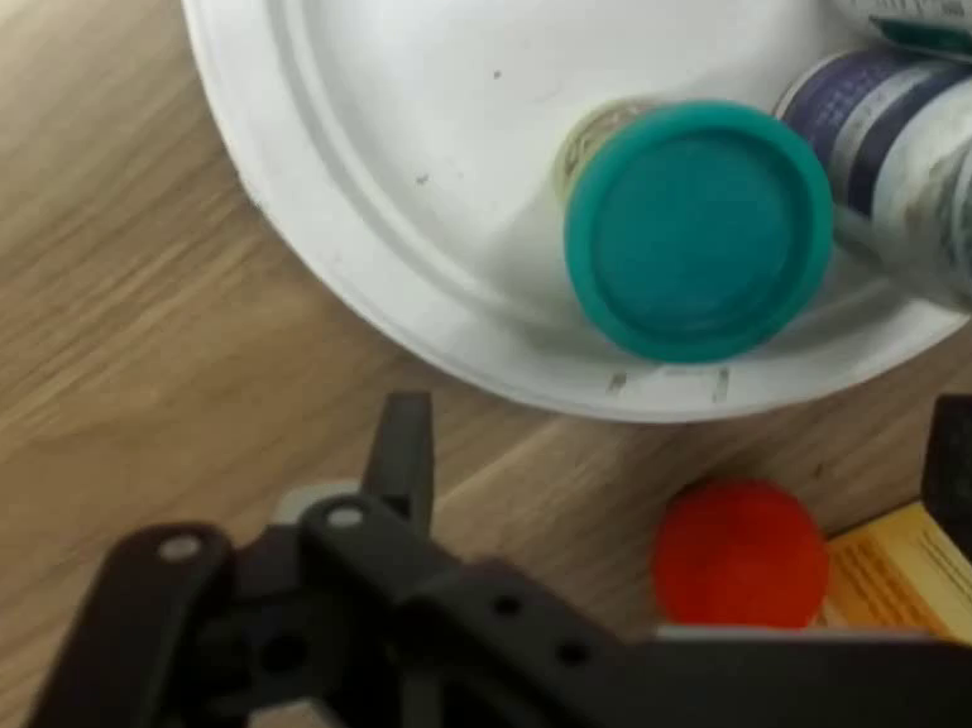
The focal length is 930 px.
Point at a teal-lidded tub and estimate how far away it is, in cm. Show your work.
Position in the image: (700, 233)
Edges: (563, 232), (833, 232)
Size in the image = 833 - 563 = 270 px
True size ≈ 5.1 cm
Depth = focal length * true size / size in the image = 930 * 5.1 / 270 = 17.6 cm
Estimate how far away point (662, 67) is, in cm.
21.2
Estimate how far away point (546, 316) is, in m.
0.219
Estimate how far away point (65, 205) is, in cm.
20.9
